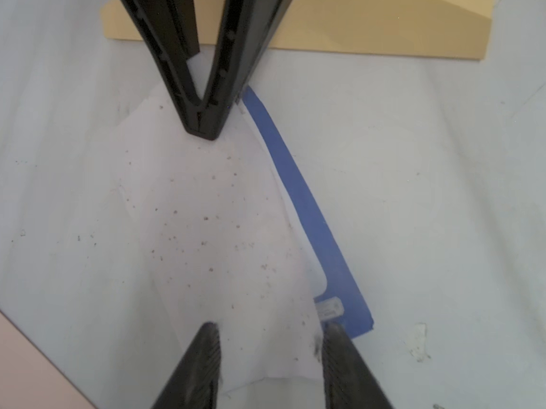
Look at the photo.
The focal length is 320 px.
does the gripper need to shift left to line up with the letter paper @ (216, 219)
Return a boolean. true
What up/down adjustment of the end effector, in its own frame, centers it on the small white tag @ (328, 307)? down 2.9 cm
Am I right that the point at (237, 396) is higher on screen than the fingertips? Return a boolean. false
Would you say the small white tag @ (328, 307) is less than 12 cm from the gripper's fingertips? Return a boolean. true
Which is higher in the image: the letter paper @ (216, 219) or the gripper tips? the letter paper @ (216, 219)
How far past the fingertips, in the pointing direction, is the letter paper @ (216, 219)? 7.3 cm
